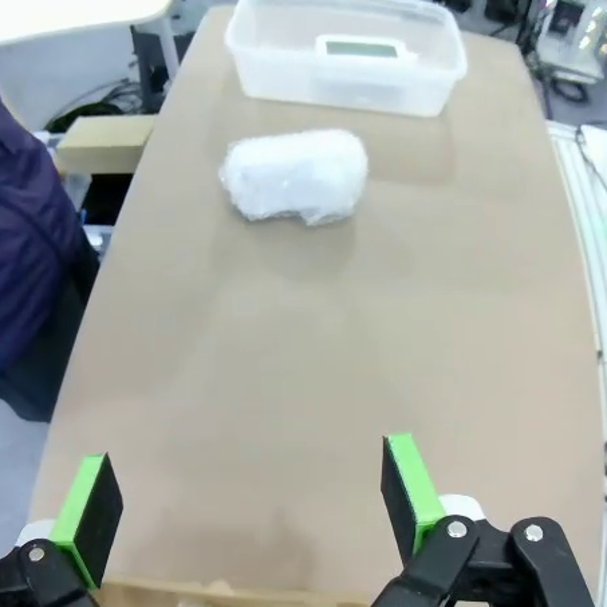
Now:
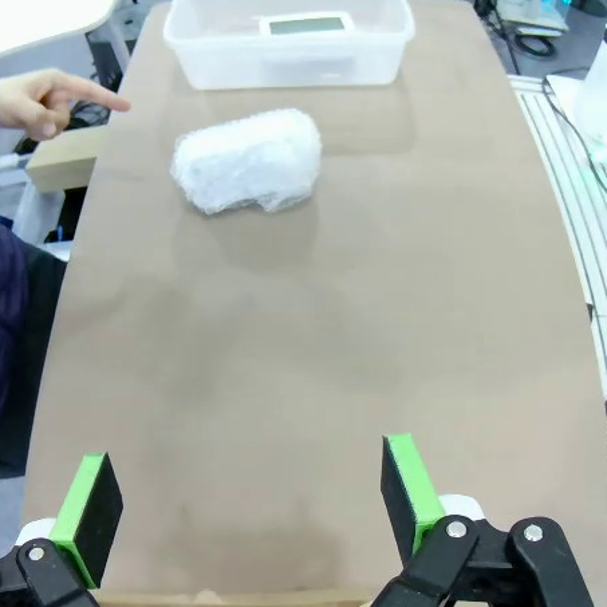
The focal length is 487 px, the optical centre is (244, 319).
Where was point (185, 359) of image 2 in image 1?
[214, 356]
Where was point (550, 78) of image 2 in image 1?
[584, 128]
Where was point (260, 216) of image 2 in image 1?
[300, 228]
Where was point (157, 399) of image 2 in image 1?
[182, 392]
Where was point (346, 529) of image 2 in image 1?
[351, 536]
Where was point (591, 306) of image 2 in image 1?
[599, 352]
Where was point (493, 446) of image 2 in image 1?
[497, 473]
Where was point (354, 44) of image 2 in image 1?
[405, 75]
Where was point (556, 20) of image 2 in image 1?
[592, 68]
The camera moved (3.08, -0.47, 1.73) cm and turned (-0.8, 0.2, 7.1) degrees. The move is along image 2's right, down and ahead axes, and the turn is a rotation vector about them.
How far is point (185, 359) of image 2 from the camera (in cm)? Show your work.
In image 1: (214, 356)
Lens distortion: small
Without the rotation = (214, 356) rotated by (0.8, -0.2, -7.1) degrees = (217, 353)
Parallax in x = 217 - 185 = 32 px
Pixels from centre = 217 - 244 = -27 px
Depth = (focal length × move right - pixels from centre × move ahead) / parallax = (487 × 3.08 - (-27) × 1.73) / 32 = (1499.96 - (-46.71)) / 32 = 1546.67 / 32 = 48.3 cm
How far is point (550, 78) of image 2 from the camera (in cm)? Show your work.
In image 1: (584, 128)
Lens distortion: too large to triangulate
Depth by eye ≈ 77.0 cm
